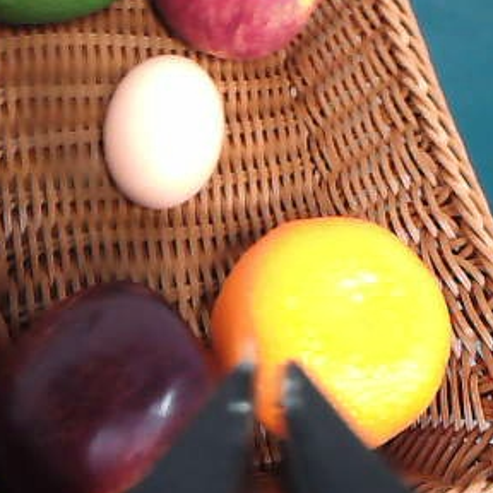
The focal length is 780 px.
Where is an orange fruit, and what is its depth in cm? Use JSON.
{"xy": [331, 295], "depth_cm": 23.6}
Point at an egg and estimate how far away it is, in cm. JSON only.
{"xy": [163, 115], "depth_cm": 27.1}
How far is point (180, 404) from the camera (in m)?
0.21
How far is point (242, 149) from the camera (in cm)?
32.3
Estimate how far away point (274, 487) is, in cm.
25.0
